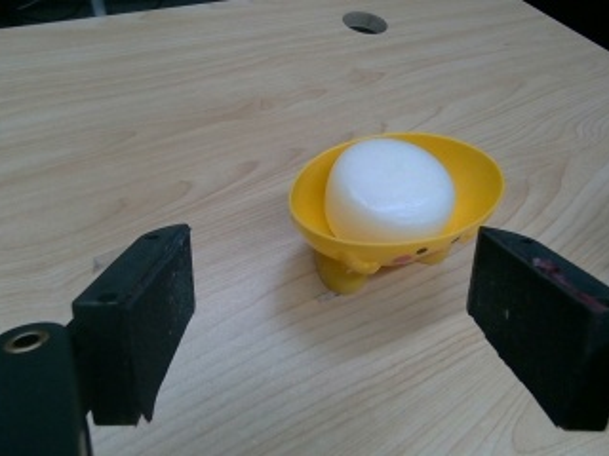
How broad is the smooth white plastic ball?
6.4 cm
